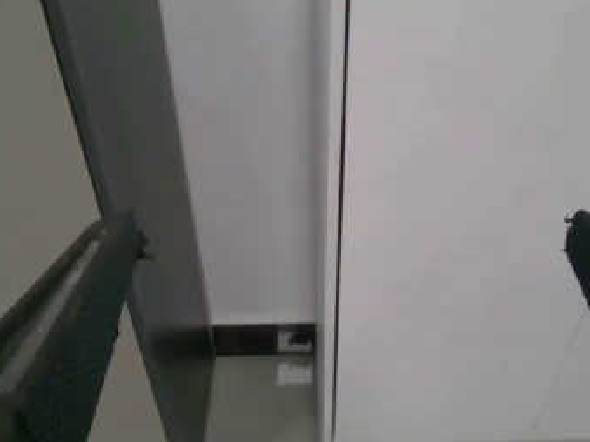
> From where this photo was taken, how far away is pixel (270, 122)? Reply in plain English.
Looking through the camera, pixel (270, 122) is about 662 millimeters away.
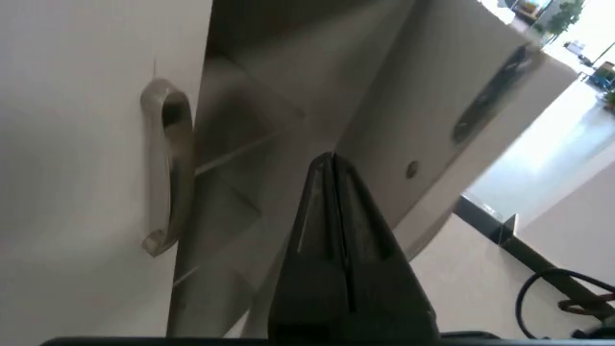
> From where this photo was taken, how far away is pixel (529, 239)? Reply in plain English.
Looking through the camera, pixel (529, 239) is about 1197 millimeters away.
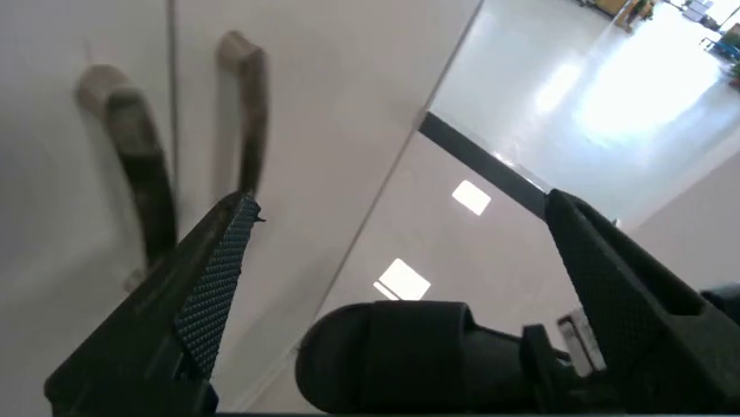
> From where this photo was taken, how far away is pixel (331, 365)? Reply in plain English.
Looking through the camera, pixel (331, 365) is about 254 millimeters away.
